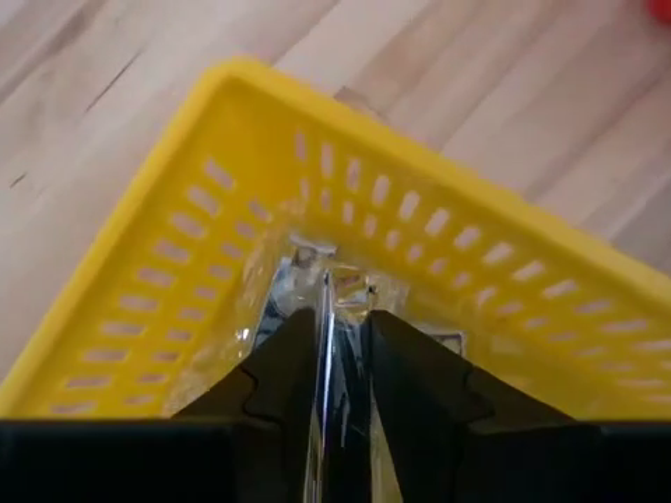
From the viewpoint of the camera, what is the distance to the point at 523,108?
144 mm

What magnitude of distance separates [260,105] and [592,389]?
4.40 inches

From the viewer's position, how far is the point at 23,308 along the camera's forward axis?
143 mm

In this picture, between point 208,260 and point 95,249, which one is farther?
point 208,260

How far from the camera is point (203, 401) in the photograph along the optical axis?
64 mm

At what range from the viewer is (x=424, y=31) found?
150 millimetres

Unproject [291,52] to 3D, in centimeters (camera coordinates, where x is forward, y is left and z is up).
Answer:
(15.1, 1.5, 6.7)

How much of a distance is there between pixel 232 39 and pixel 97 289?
104mm

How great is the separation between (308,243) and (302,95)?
0.051 m

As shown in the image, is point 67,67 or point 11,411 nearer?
point 11,411

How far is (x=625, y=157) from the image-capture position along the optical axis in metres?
0.141

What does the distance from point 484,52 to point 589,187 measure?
5.3 centimetres

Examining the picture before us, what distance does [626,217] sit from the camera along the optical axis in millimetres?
138

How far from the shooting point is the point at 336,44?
0.495 ft

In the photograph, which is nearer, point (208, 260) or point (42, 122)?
point (208, 260)

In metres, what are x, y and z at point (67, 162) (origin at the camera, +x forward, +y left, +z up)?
(0.149, 0.092, 0.031)

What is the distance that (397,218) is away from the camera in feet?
0.349

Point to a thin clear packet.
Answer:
[327,302]
